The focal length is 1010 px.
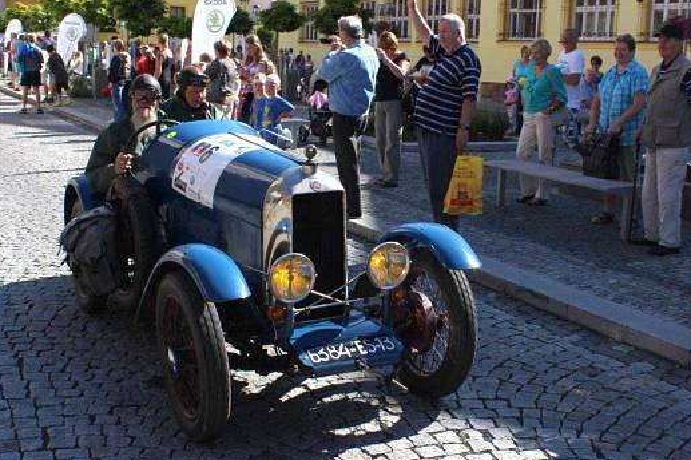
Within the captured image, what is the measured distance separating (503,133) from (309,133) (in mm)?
3972

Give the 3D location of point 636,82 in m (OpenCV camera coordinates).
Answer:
(2.66, -1.35, 9.11)

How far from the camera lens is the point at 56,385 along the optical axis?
509 centimetres

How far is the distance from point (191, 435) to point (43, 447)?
625 mm

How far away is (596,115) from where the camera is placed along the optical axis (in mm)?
10900

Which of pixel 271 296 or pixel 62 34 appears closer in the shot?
pixel 271 296

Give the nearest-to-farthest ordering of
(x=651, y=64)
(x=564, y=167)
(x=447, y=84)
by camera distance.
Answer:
(x=447, y=84)
(x=564, y=167)
(x=651, y=64)

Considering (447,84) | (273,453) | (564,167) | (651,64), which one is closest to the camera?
(273,453)

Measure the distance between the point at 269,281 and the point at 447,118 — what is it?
3.47 metres

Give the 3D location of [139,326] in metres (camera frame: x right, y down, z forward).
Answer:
(-1.22, 0.58, 6.02)

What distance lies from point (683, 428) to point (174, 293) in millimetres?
2466

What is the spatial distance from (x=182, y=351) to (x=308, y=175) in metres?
1.00

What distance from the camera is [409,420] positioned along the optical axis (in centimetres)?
474

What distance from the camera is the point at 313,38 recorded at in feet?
150

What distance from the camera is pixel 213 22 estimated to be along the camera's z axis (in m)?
16.6

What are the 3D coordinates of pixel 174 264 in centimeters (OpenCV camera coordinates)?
(-78, 16, 464)

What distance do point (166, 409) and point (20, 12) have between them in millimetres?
46150

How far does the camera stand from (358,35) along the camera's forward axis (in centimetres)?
967

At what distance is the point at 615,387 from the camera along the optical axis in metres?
5.27

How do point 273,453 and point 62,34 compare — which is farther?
point 62,34

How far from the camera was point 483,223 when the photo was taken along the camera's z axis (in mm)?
9605

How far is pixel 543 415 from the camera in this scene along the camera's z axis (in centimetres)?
483

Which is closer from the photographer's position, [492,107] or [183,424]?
[183,424]
